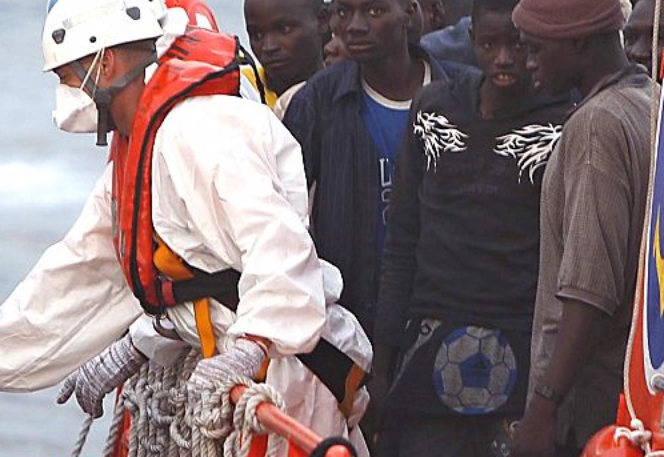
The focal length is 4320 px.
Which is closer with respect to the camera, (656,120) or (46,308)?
(656,120)

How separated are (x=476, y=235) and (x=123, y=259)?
157cm

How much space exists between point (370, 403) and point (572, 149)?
175 cm

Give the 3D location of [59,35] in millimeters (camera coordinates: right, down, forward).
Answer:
(-577, -409, 9141)

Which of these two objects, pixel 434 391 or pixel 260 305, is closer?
pixel 260 305

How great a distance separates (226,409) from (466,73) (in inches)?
108

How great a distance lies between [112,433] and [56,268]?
0.40 meters

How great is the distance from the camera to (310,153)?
11.4 meters

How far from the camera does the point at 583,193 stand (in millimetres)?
9277

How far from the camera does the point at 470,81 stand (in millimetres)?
10853

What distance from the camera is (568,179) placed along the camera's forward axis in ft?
31.0

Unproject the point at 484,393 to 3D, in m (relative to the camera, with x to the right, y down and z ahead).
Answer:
(0.38, 0.41, 10.64)

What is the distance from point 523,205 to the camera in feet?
34.7

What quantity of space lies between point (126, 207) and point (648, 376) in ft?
5.39

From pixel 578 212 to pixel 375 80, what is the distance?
252cm

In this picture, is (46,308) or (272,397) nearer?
(272,397)

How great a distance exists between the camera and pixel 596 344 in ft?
31.5

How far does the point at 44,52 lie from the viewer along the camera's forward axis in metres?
9.31

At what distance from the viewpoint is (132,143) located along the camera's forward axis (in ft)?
29.7

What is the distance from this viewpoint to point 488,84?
35.1 feet

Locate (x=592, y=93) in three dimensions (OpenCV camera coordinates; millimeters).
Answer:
(588, -304, 9727)
